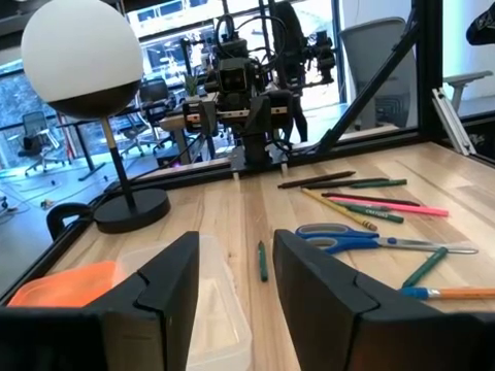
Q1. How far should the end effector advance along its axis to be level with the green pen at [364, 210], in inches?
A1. Around 13.7 inches forward.

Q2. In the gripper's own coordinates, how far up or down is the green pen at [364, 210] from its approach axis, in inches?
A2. The up/down offset of the green pen at [364, 210] from the tool axis, in the gripper's own frame, is 5.5 inches down.

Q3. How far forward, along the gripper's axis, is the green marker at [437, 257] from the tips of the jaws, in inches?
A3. Around 8.4 inches to go.

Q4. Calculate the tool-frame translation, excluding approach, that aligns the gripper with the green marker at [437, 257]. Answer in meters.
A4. Move 0.236 meters to the right and 0.135 meters down.

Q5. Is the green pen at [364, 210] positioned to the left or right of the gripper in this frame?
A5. I'm going with right.

